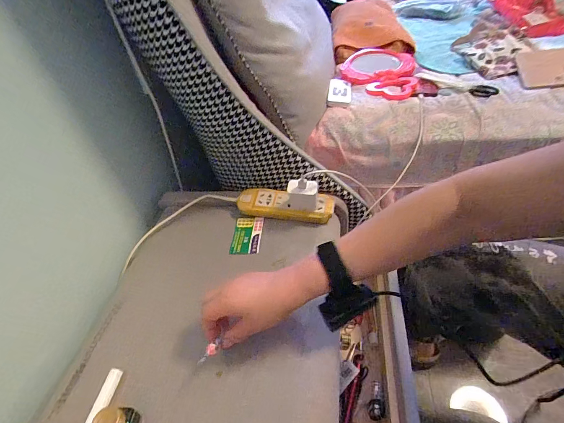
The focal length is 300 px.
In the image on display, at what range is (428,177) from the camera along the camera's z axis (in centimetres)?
70.8

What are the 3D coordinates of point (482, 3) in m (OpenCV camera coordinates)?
(0.781, -0.812, 1.185)

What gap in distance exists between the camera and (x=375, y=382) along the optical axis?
1.707ft

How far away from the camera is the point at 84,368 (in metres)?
0.413

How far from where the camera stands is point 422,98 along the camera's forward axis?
0.712 meters

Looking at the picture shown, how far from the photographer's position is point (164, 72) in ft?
1.562

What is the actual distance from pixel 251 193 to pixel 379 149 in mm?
311

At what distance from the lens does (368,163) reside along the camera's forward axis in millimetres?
697

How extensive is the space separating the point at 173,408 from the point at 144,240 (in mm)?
303

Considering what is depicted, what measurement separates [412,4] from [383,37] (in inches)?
14.90

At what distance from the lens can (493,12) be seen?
109.2 cm

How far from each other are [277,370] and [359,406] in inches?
7.94

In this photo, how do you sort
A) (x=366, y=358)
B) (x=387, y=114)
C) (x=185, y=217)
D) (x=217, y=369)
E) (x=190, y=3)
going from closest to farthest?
(x=217, y=369) → (x=190, y=3) → (x=366, y=358) → (x=185, y=217) → (x=387, y=114)

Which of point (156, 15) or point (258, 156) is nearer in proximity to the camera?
point (156, 15)

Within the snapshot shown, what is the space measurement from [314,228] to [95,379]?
395 millimetres

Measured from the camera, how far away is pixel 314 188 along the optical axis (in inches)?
20.31

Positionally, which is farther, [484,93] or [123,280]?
[484,93]

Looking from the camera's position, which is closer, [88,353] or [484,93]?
[88,353]

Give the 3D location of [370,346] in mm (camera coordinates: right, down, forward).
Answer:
(162, 248, 556)

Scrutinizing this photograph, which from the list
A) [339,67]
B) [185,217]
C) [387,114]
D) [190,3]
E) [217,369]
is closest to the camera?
[217,369]

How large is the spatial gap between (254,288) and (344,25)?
93.5 cm

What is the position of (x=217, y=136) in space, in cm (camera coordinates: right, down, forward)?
(-11.6, -13.5, 54.7)

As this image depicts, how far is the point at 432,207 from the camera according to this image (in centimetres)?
34.8
